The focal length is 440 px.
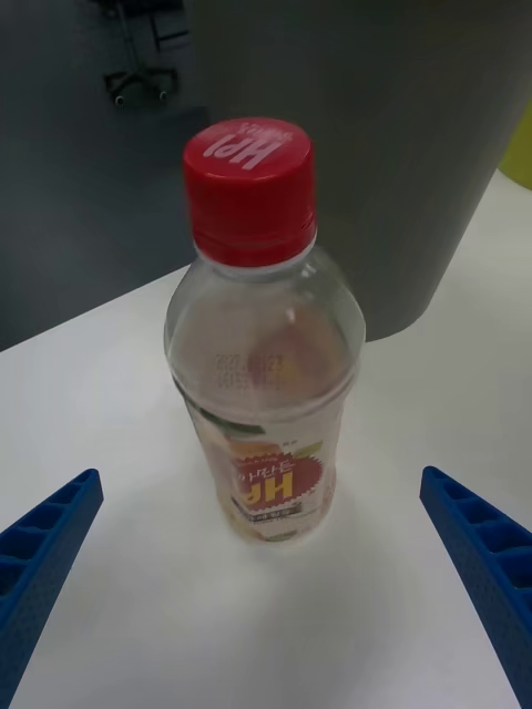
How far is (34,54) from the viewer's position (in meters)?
2.832

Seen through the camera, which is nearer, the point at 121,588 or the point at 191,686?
the point at 191,686

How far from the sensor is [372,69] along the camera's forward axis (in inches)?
6.82

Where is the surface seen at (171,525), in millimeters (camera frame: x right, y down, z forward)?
(-56, 101, 260)

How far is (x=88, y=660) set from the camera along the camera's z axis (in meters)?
0.221

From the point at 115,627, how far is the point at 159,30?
363.8cm

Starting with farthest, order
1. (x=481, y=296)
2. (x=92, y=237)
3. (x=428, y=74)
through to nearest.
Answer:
(x=92, y=237), (x=481, y=296), (x=428, y=74)

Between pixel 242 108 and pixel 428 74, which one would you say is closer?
pixel 428 74

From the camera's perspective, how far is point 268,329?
0.384ft

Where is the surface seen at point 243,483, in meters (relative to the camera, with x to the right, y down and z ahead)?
(-0.008, 0.051, 0.174)

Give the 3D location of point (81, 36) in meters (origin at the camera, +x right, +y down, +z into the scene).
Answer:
(-1.248, -2.194, 2.942)

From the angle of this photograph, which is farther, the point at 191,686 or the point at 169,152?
the point at 169,152

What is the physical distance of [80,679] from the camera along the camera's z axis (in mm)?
216

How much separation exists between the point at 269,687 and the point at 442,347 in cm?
24.2

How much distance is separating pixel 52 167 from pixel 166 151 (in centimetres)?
54.8

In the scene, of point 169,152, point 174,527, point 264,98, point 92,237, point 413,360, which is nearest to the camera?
point 264,98

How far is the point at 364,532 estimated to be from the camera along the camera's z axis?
249 mm

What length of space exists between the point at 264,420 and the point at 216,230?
2.30 inches

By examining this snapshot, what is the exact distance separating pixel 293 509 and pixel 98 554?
129 mm

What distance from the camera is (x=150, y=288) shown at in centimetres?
38.6

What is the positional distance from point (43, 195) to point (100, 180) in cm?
25.6

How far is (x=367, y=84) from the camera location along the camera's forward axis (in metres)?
0.179

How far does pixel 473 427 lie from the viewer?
0.933ft
